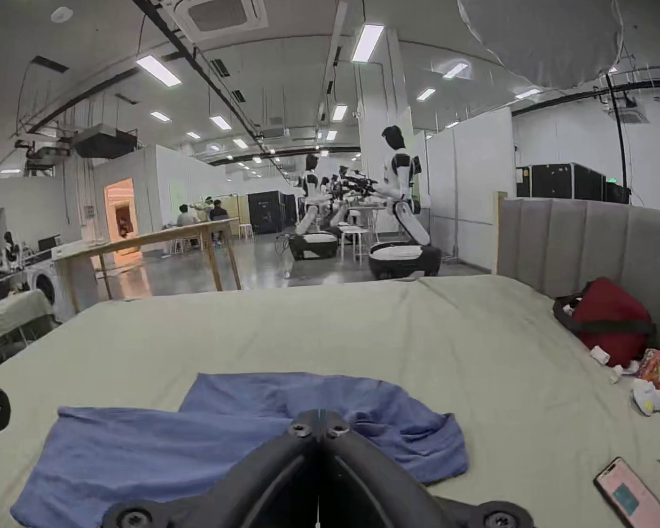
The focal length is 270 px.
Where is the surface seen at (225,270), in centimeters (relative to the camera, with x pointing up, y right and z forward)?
(-8.0, -172.3, 418.8)

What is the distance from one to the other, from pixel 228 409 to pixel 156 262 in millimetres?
6396

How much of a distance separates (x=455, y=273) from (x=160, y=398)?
2914mm

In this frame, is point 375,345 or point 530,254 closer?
point 375,345

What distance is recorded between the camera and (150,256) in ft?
20.083

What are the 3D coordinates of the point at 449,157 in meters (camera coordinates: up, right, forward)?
(1.428, 1.546, 3.134)

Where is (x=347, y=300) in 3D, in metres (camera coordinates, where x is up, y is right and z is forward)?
(-0.121, 0.057, 0.879)

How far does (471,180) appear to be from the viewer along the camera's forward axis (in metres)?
2.758

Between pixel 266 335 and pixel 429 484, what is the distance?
0.517 metres

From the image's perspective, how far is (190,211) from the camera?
242.95 inches

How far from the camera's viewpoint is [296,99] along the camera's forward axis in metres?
7.474

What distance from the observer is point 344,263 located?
360.2 centimetres

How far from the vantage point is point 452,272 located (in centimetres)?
275.4

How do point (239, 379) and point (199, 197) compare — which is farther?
point (199, 197)

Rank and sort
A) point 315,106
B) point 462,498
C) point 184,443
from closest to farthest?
point 462,498 → point 184,443 → point 315,106

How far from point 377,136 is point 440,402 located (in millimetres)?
6054

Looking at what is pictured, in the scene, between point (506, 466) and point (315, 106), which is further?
point (315, 106)

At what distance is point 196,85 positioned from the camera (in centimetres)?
578.0

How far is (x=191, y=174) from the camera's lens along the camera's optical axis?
7285 millimetres

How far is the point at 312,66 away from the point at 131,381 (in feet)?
25.847

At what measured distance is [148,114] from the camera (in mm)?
6461

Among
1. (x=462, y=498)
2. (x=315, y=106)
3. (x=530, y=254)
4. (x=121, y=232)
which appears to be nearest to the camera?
(x=462, y=498)

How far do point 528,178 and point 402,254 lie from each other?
3.022m
